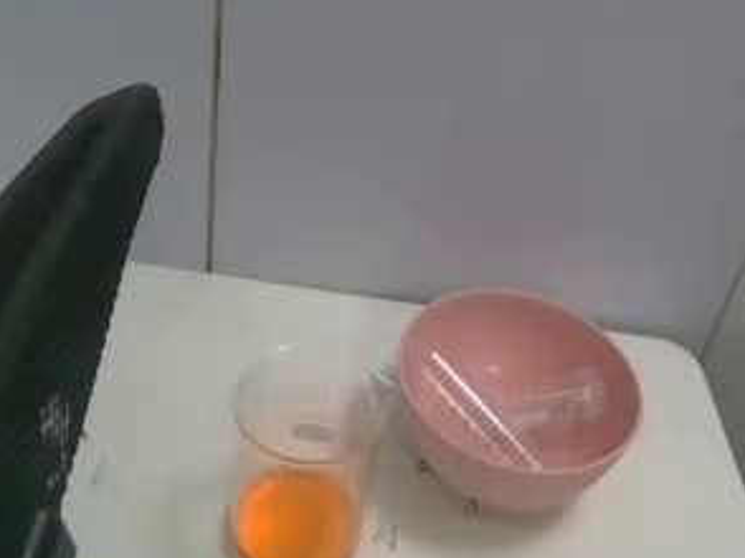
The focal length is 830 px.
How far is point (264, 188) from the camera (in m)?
0.60
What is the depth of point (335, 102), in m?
0.56
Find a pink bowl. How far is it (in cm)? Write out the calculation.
Position in the image: (515, 485)
Edge pixels: (398, 345), (620, 456)
Size in pixels = sqrt((620 - 398)^2 + (456 - 345)^2) = 248 px
Physical size: about 14.6 cm
Distance = focal length * physical size / size in pixels = 830 * 14.6 / 248 = 48.9 cm
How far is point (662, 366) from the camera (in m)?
0.63
